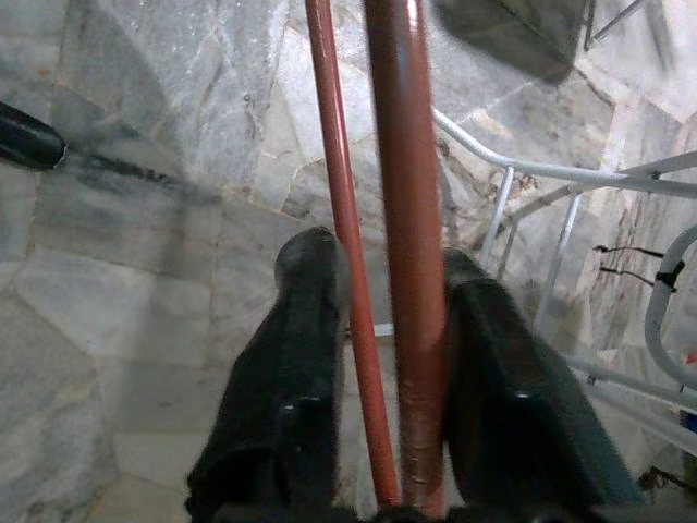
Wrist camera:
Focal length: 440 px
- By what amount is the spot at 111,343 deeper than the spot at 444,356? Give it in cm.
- 61.0 cm
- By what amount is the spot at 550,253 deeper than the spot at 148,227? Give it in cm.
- 43.9 cm
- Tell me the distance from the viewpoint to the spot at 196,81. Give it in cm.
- 68.1 cm
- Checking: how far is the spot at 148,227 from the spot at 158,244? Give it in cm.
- 3.0 cm
